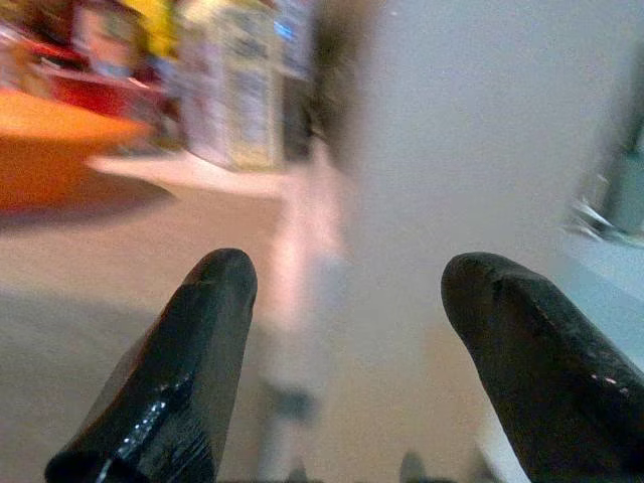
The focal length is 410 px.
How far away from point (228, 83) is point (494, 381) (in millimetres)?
460

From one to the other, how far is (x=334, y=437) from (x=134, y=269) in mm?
137

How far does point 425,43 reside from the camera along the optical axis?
0.152 meters

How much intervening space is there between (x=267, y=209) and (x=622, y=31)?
9.89 inches

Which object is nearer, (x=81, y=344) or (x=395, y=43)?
(x=395, y=43)

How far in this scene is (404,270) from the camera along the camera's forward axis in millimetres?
182

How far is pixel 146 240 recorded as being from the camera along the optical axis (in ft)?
0.784

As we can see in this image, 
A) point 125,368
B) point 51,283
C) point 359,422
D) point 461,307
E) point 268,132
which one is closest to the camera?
point 125,368

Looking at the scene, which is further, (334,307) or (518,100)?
(334,307)

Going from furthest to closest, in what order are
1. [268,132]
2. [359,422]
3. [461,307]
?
[268,132], [359,422], [461,307]

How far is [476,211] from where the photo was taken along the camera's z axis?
0.573ft

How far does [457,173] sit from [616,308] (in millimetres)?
432

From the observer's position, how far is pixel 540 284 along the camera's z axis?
2.95 inches

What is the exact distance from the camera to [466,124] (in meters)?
0.162

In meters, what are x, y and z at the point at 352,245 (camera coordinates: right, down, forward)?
(0.013, 0.004, 0.178)

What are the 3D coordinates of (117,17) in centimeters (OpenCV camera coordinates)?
(-23.1, -24.7, 45.6)

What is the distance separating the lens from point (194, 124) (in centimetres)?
54.7

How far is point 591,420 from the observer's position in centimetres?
5.8

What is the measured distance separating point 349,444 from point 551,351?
0.184 m

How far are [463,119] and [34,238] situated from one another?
223 millimetres

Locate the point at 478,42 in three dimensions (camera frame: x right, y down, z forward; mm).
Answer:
(59, -73, 152)

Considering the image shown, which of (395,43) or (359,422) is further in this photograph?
(359,422)

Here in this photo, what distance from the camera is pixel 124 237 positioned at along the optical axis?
0.237 meters
